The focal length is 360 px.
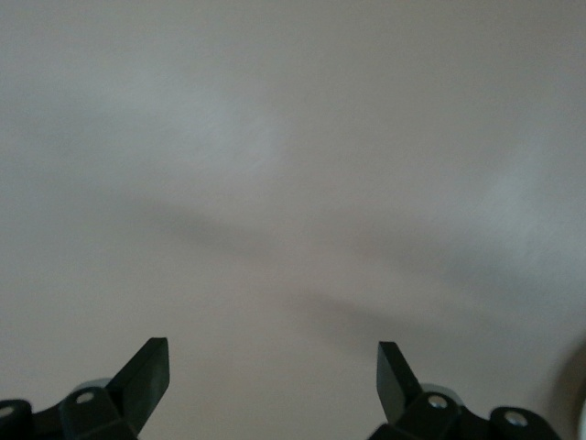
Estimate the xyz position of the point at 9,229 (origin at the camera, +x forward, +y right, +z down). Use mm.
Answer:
(330, -269, 5)

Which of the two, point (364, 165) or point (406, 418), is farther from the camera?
point (364, 165)

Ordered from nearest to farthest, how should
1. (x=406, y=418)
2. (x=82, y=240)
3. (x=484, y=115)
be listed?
1. (x=406, y=418)
2. (x=484, y=115)
3. (x=82, y=240)

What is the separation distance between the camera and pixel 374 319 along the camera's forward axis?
31.2 cm

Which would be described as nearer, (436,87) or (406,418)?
(406,418)

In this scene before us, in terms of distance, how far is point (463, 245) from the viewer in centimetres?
30.1

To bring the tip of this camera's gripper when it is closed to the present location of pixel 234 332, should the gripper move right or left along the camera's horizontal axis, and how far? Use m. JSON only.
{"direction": "left", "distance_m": 0.045}

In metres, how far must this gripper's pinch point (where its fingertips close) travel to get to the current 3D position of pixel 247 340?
0.168

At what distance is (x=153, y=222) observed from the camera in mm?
320

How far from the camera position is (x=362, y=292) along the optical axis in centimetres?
31.1

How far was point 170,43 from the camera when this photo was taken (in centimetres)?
30.2

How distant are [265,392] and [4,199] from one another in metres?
0.302

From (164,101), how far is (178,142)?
37mm

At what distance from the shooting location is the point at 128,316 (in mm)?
328

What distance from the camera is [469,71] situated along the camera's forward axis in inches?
11.34

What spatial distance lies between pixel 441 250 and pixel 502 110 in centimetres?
12.5

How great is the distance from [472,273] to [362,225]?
10.3 centimetres

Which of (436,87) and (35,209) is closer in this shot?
(436,87)

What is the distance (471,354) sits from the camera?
0.311 meters

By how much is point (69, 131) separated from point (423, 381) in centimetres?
38.9

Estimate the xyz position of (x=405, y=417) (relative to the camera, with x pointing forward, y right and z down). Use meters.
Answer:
(0.095, 0.030, 0.052)

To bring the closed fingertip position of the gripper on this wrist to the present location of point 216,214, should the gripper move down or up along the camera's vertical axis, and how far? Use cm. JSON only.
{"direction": "up", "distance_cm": 7.0}

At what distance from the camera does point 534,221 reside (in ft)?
0.970

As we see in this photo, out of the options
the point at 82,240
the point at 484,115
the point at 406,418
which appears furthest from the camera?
the point at 82,240

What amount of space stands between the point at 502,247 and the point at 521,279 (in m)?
0.032

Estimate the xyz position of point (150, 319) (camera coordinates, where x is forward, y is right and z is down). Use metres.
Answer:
(0.327, -0.134, 0.088)

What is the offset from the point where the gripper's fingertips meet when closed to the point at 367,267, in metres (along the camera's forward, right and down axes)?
(0.144, 0.073, -0.025)
